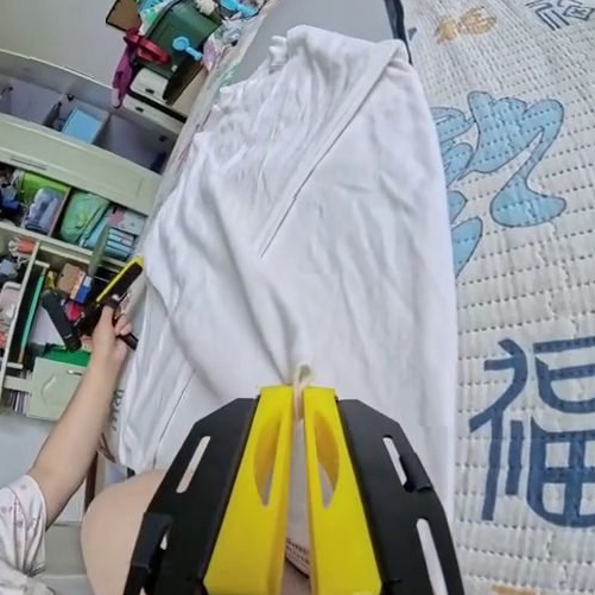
> am i right that the point at <571, 309> is further from camera than the point at <386, 134>
Yes or no?
No.
> Give the depth of the point at <398, 287> relative to the camera. I need it in m. Digits only.
0.286
> How much distance separates the camera from the point at <5, 467>? I need it in m. Digits only.
2.577
> The point at <40, 402>: how much farther than the point at <393, 116>? I need it in m. Digits only.
2.369
> Need depth of the point at <106, 220> from the camera. I need it in m. Digits only.
3.604
> how far between the point at <571, 309> and the point at <5, 467>
I need it in m. Digits only.
4.543
